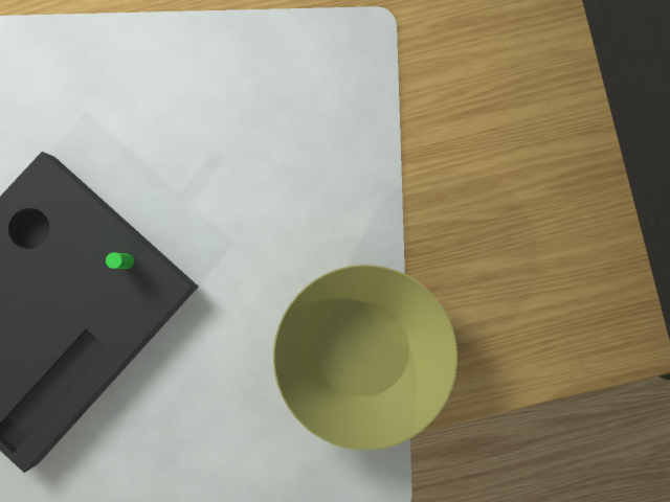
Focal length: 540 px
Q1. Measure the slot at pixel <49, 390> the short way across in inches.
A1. Approx. 1.0 inches.

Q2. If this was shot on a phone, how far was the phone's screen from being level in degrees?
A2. Approx. 3°.

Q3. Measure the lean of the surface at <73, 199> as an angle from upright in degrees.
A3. Approx. 90°.

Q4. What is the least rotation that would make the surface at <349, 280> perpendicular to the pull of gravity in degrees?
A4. Approx. 55°.

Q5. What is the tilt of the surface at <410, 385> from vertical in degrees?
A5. Approx. 37°.

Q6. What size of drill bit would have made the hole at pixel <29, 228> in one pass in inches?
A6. Approx. 1.4 inches.

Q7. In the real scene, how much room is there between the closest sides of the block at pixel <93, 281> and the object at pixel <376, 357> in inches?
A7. Approx. 3.3 inches.

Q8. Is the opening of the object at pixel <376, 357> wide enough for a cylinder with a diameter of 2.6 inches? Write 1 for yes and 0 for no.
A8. 1

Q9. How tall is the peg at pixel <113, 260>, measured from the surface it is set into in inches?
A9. Approx. 1.0 inches.

